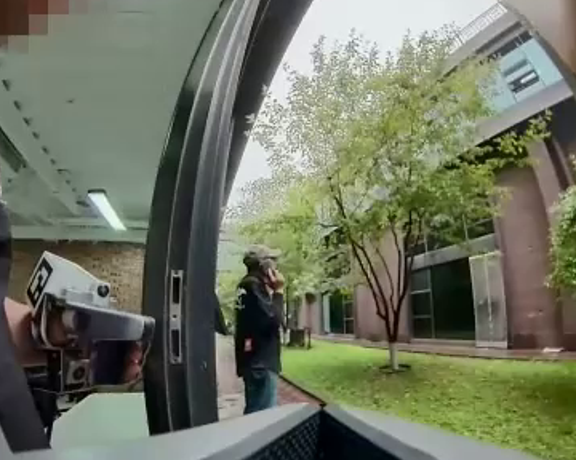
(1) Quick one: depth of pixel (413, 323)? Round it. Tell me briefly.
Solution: The depth of pixel (413, 323) is 742 cm.
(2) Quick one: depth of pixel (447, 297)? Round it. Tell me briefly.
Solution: The depth of pixel (447, 297) is 638 cm.
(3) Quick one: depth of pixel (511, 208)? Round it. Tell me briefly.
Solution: The depth of pixel (511, 208) is 499 cm.
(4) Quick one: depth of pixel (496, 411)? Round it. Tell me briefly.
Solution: The depth of pixel (496, 411) is 146 cm.
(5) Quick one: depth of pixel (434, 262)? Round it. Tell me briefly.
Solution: The depth of pixel (434, 262) is 714 cm.
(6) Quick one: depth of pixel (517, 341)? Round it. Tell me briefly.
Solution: The depth of pixel (517, 341) is 396 cm.
